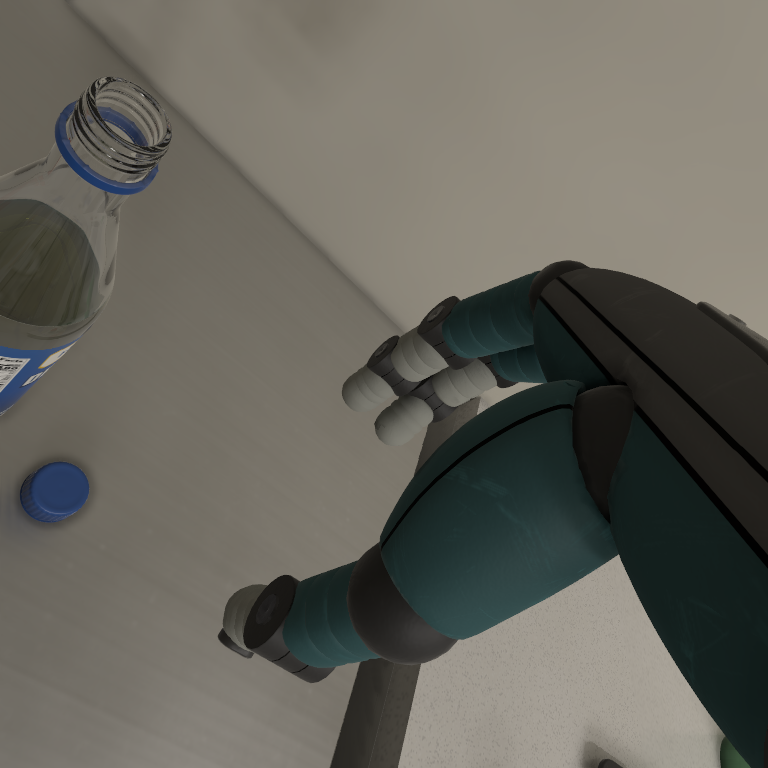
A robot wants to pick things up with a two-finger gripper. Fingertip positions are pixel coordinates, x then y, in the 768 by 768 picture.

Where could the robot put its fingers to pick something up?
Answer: [[22, 455], [78, 532]]

